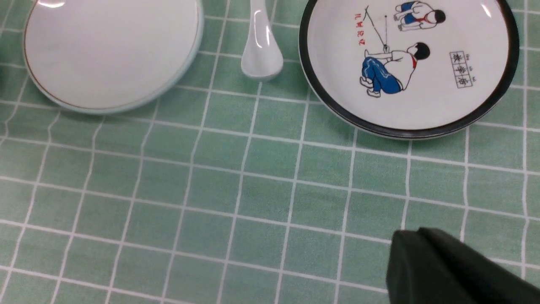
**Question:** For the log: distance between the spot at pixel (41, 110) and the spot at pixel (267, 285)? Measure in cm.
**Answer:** 27.6

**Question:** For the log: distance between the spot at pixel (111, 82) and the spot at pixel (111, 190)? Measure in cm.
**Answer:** 10.4

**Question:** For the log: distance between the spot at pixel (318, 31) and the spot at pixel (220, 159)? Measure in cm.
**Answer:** 15.2

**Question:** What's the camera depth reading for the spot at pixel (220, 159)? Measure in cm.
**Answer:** 35.0

